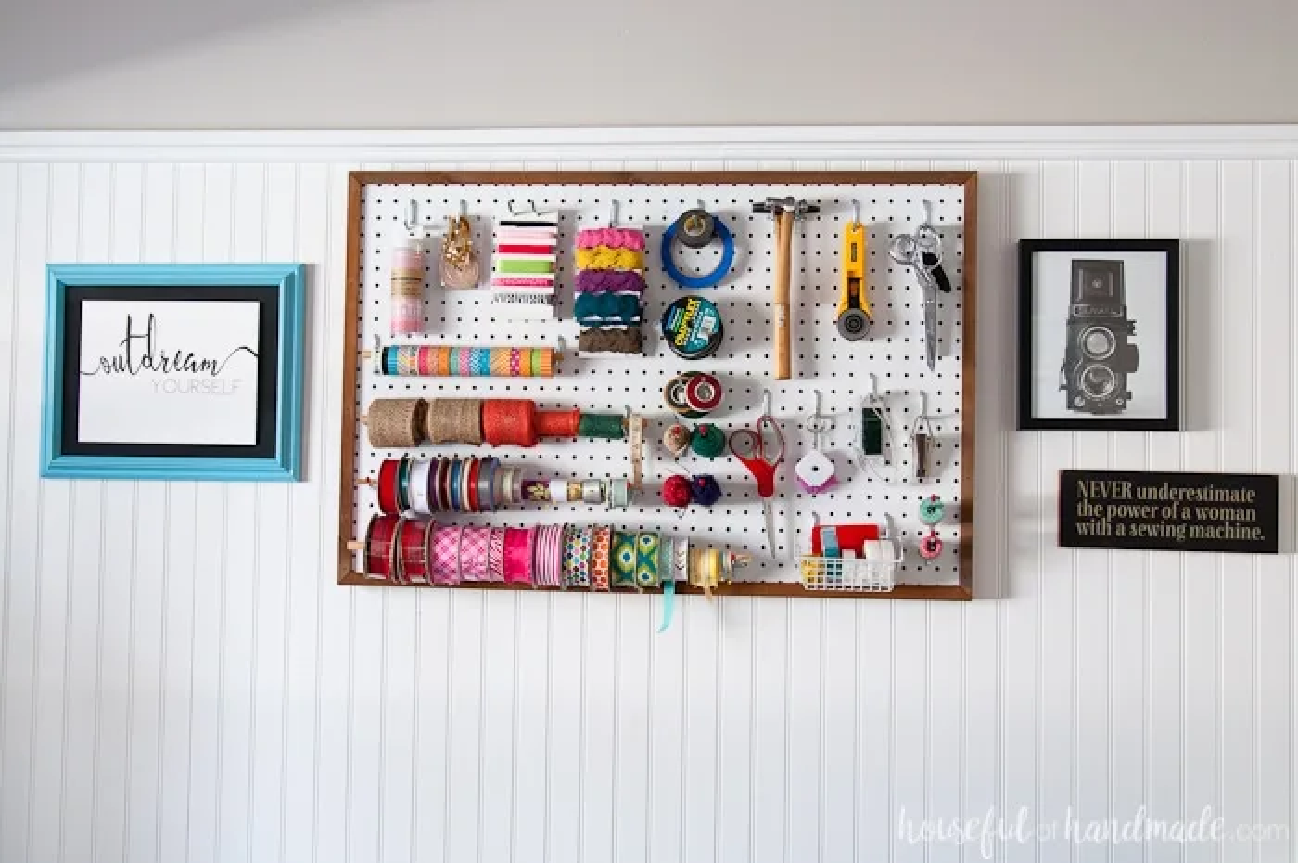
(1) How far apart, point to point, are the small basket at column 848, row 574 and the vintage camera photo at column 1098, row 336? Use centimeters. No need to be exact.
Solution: Somewhere around 53 cm.
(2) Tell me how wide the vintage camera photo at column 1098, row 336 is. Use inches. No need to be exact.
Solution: 9 in, roughly.
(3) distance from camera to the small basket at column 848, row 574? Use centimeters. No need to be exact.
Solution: About 128 cm.
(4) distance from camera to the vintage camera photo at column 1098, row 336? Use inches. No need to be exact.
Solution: It's about 53 in away.
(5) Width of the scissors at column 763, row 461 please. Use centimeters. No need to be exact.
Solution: It measures about 6 cm.
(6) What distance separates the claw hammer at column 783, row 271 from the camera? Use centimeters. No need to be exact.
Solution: About 132 cm from the camera.
